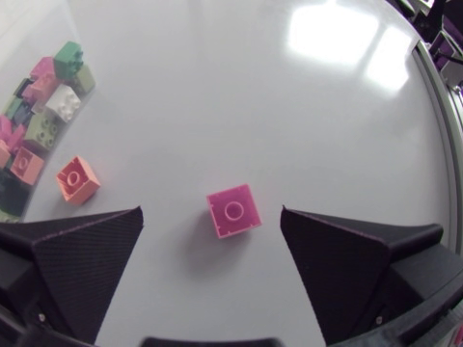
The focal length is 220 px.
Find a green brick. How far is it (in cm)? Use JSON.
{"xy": [68, 58], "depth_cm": 17.5}
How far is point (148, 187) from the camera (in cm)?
18.0
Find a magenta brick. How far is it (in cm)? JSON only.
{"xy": [233, 211], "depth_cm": 15.1}
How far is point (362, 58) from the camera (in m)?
0.238
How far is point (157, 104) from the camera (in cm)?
21.4
